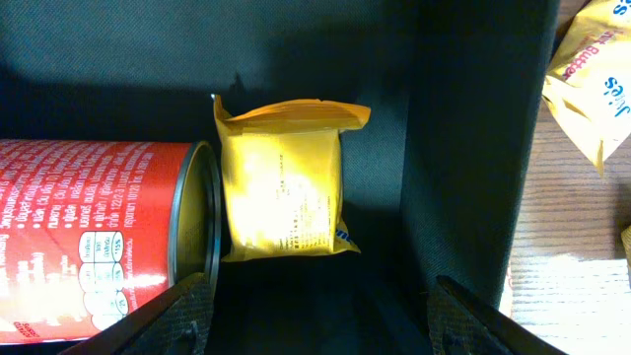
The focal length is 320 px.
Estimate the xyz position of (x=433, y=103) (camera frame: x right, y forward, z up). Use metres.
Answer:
(0.045, 0.125, 0.029)

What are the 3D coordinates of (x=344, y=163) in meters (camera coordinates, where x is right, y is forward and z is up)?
(0.012, 0.151, 0.007)

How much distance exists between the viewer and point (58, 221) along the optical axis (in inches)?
3.27

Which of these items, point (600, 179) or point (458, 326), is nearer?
point (458, 326)

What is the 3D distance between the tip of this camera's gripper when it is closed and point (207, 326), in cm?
3.4

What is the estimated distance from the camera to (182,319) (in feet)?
0.26

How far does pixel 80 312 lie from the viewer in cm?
8.5

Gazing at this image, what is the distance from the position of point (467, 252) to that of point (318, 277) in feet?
0.27

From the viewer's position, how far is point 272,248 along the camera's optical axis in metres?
0.13

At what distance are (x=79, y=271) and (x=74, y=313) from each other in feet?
0.04

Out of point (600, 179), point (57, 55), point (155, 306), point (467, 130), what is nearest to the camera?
point (155, 306)

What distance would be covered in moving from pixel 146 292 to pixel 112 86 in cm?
9.0

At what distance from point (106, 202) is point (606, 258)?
0.26 meters

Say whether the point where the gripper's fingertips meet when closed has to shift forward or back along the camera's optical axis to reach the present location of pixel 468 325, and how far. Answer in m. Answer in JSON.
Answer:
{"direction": "back", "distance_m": 0.023}

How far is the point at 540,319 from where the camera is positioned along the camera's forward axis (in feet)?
0.65

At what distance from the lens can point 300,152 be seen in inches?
4.78

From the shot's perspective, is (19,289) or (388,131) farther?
(388,131)

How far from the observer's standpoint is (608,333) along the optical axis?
0.683 ft

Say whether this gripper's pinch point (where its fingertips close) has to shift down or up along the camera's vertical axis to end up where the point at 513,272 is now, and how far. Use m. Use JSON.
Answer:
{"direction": "down", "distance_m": 0.021}

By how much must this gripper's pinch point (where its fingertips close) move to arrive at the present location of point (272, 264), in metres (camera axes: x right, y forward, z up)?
(-0.022, 0.065, -0.010)

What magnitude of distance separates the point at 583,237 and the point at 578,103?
9.9cm

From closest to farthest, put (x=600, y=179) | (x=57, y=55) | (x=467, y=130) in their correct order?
(x=467, y=130) < (x=57, y=55) < (x=600, y=179)

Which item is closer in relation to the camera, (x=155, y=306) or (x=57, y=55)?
(x=155, y=306)

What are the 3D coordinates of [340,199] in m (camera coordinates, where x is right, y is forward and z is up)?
(0.010, 0.140, -0.009)

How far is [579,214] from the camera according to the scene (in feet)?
0.60

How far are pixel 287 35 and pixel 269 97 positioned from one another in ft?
0.09

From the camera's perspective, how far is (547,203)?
177 mm
